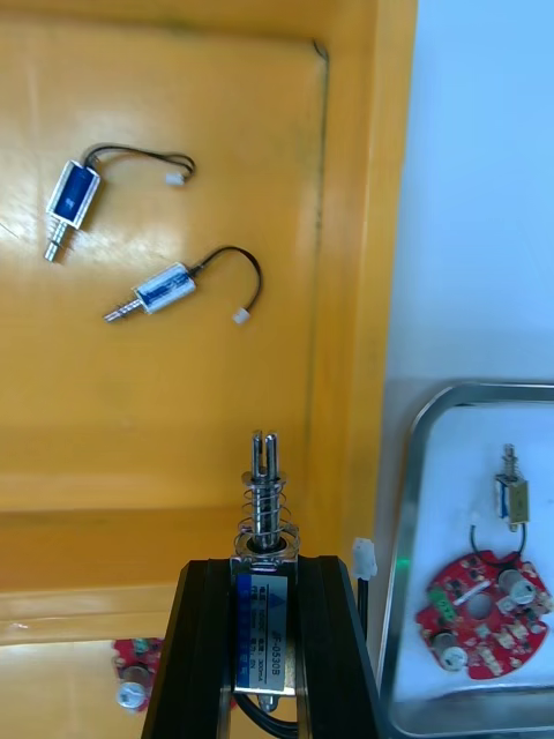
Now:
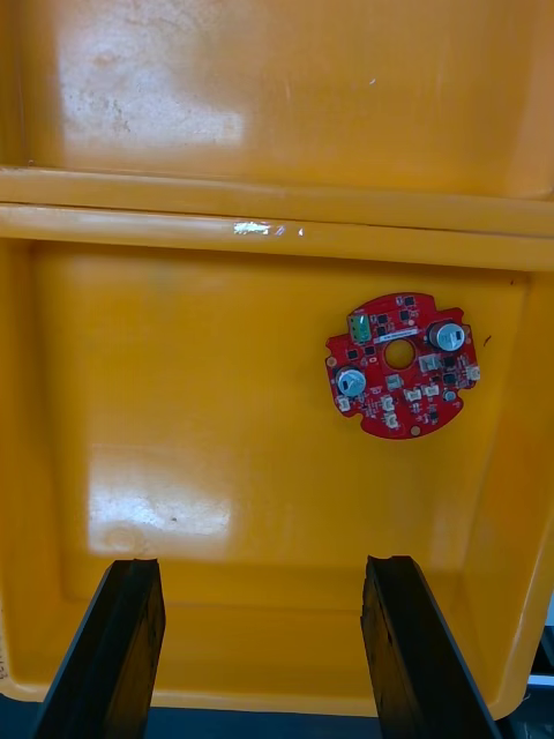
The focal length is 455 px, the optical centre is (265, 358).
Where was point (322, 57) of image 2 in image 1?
[75, 408]
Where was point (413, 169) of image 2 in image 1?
[175, 489]
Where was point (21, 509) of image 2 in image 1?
out of view
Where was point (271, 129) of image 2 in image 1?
[35, 469]
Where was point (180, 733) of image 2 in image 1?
out of view
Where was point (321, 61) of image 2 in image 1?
[74, 412]
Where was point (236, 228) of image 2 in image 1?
out of view
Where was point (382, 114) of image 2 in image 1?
[139, 449]
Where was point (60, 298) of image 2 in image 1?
out of view
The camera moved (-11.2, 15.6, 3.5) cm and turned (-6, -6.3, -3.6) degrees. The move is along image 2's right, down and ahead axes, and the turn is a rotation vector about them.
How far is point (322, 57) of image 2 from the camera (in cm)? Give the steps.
Same point in image 1: (75, 408)
Lens distortion: small
With the camera's turn undone = (75, 408) rotated by (6, 6.3, 3.6) degrees = (131, 349)
Disparity in y = 349 - 57 = 292 px
Pixels from centre = 349 - 358 = -9 px
Depth = (focal length * move down - pixels from centre * move ahead) / disparity = (455 * 15.6 - (-9) * 3.5) / 292 = (7098 - (-31.5)) / 292 = 7129.5 / 292 = 24.4 cm
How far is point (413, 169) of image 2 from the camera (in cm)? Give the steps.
Same point in image 1: (175, 489)
Lens distortion: small
With the camera's turn undone = (175, 489) rotated by (6, 6.3, 3.6) degrees = (221, 433)
Disparity in y = 433 - 169 = 264 px
Pixels from centre = 433 - 358 = 75 px
Depth = (focal length * move down - pixels from centre * move ahead) / disparity = (455 * 15.6 - 75 * 3.5) / 264 = (7098 - 262.5) / 264 = 6835.5 / 264 = 25.9 cm
